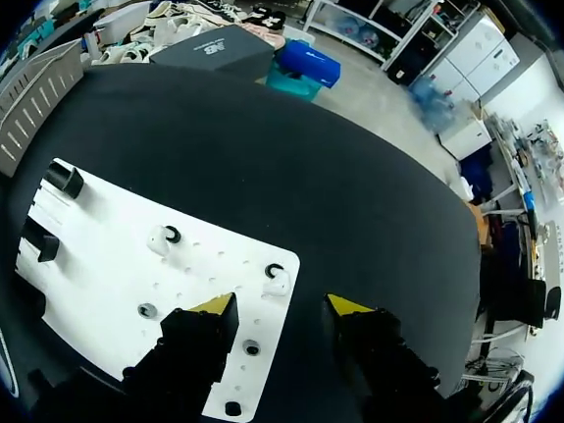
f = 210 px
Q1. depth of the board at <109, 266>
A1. Approx. 116 mm

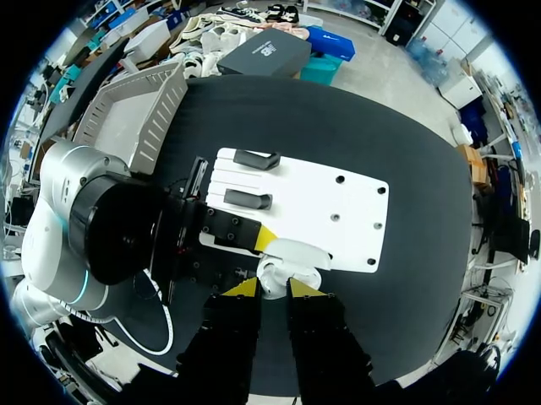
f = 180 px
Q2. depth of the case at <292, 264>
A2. Approx. 124 mm

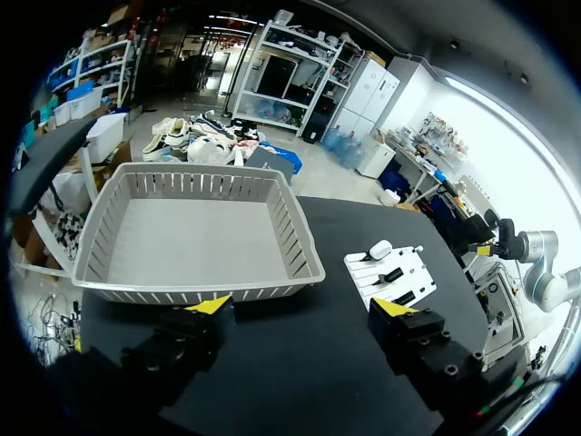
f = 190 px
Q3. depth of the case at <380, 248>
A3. Approx. 376 mm

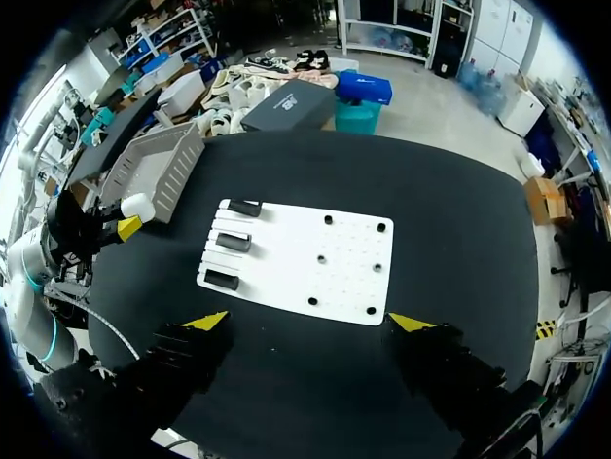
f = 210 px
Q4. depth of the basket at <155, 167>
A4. Approx. 464 mm

